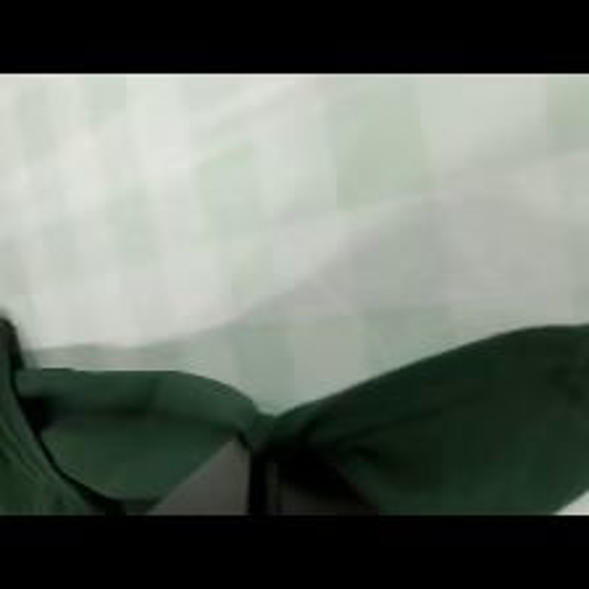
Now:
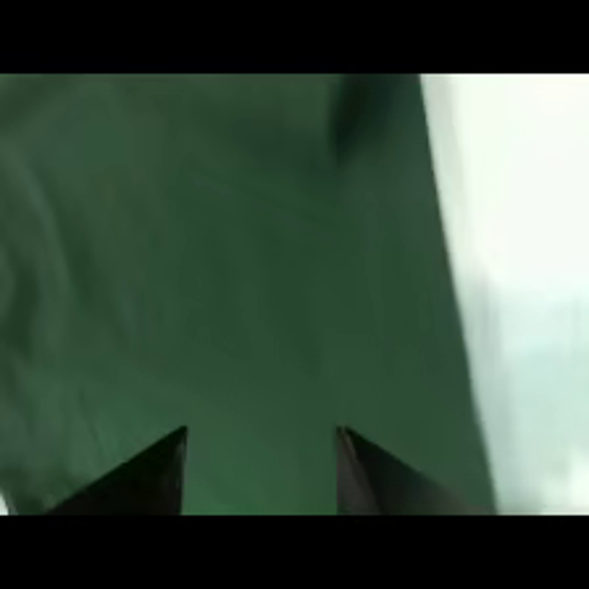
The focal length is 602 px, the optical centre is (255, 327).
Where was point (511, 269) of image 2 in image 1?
out of view
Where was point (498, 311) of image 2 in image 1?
out of view
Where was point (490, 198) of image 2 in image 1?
out of view
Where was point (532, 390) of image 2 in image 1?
out of view
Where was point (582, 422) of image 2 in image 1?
out of view
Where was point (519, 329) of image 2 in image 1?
out of view
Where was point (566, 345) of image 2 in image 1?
out of view
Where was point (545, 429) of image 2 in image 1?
out of view
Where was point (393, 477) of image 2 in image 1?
on the gripper
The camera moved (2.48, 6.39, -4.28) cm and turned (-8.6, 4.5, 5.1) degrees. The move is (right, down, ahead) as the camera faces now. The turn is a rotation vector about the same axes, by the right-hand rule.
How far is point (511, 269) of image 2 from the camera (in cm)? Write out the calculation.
Same point in image 1: out of view, so can't triangulate
Estimated depth ≈ 24.1 cm
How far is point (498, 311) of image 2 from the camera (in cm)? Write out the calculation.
Same point in image 1: out of view, so can't triangulate
Estimated depth ≈ 25.0 cm
